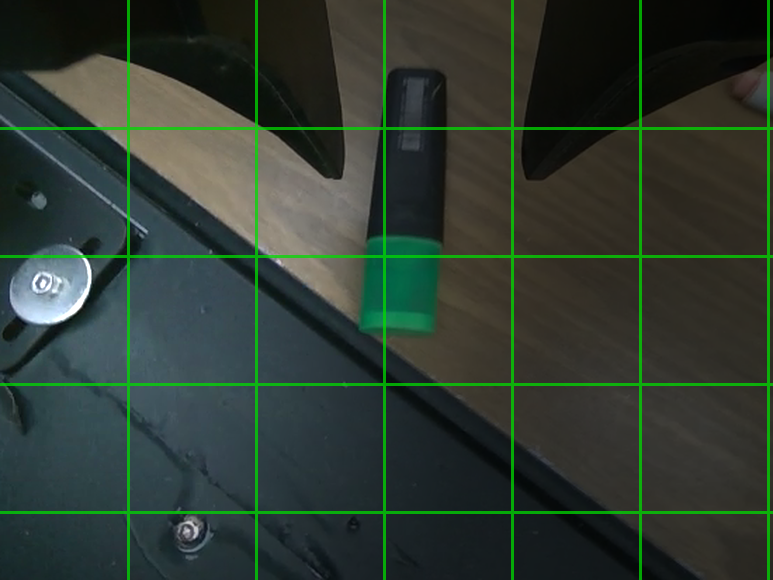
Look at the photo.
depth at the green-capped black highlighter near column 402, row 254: 18.8 cm
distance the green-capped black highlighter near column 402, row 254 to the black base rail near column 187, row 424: 9.5 cm
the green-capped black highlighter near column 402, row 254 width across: 2.6 cm
